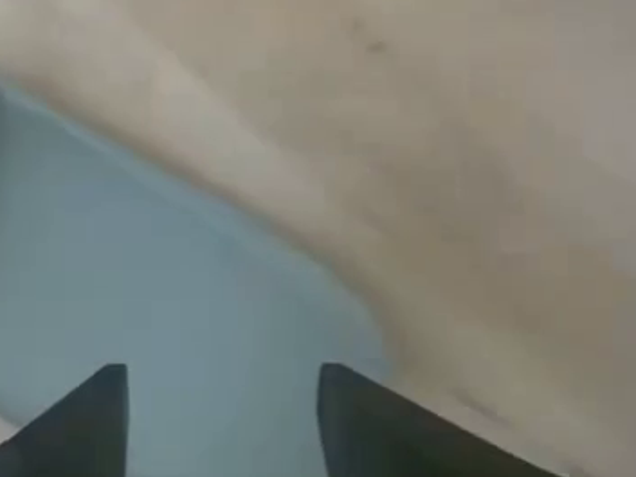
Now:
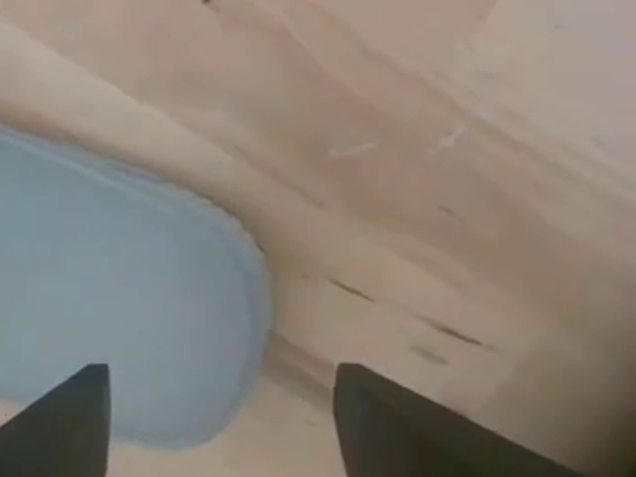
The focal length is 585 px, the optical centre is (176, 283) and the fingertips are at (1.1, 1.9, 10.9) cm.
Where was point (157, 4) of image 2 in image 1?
[317, 44]
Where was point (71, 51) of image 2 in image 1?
[207, 76]
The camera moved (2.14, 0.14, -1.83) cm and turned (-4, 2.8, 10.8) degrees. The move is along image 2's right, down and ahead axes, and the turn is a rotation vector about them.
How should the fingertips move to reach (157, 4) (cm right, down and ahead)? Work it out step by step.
Match in image 1: (317, 44)
Lens distortion: small
Without the rotation = (317, 44) rotated by (4, -2.8, -10.8) degrees = (239, -23)
Parallax in x = 239 − 157 = 82 px
Pixels from centre = 239 − 176 = 63 px
Depth = (focal length × move right − pixels from centre × move ahead) / parallax = (585 × 2.14 − 63 × (-1.83)) / 82 = (1251.9 − (-115.29)) / 82 = 1367.19 / 82 = 16.7 cm
Right of the camera = (x − centre x) × depth / focal length = (157 − 176) × 16.7 / 585 = -0.5 cm
Down from the camera = (y − centre y) × depth / focal length = (4 − 283) × 16.7 / 585 = -8.0 cm
From the fingertips = (right, down, depth) − fingertips = (-0.5, -8.0, 16.7) − (1.1, 1.9, 10.9) = (-1.6, -9.9, 5.8) cm
If I closed now, would that point be between the fingertips? no
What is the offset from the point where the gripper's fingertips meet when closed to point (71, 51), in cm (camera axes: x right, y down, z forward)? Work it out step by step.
Match in image 1: (207, 76)
Lens distortion: small
Without the rotation = (207, 76) rotated by (4, -2.8, -10.8) degrees = (135, 29)
Parallax in x = 135 − 71 = 64 px
Pixels from centre = 135 − 176 = -41 px
Depth = (focal length × move right − pixels from centre × move ahead) / parallax = (585 × 2.14 − (-41) × (-1.83)) / 64 = (1251.9 − 75.03) / 64 = 1176.87 / 64 = 18.4 cm
Right of the camera = (x − centre x) × depth / focal length = (71 − 176) × 18.4 / 585 = -3.3 cm
Down from the camera = (y − centre y) × depth / focal length = (51 − 283) × 18.4 / 585 = -7.3 cm
From the fingertips = (right, down, depth) − fingertips = (-3.3, -7.3, 18.4) − (1.1, 1.9, 10.9) = (-4.4, -9.2, 7.5) cm
If I closed now, would that point be between the fingertips? no
